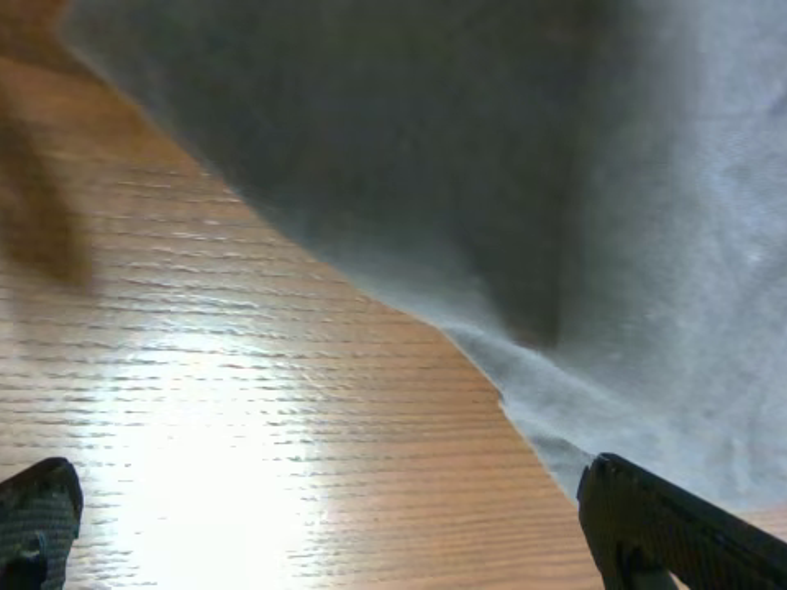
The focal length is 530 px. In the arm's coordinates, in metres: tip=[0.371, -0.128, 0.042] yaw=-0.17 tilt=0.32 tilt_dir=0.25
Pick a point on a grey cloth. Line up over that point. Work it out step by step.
Grey cloth: at (559, 164)
Going straight down, the gripper lands at: (271, 359)
Gap right in the image ≈ 0.082 m
Gap up in the image ≈ 0.051 m
Image right, in the arm's axes = (cos(yaw), sin(yaw)) = (cos(-0.17), sin(-0.17)) = (0.986, -0.169)
Image up, in the arm's axes = (-sin(yaw), cos(yaw)) = (0.169, 0.986)
Move = gap right × image right + gap up × image up = 0.082 × (0.986, -0.169) + 0.051 × (0.169, 0.986) = (0.089, 0.036) m
New position = tip + move = (0.371, -0.128) + (0.089, 0.036) = (0.460, -0.092) m
Length of the move = √(0.089² + 0.036²) = 0.096 m
Lined up before the move (within 0.02 m)? 0.096 ≥ 0.02, so no
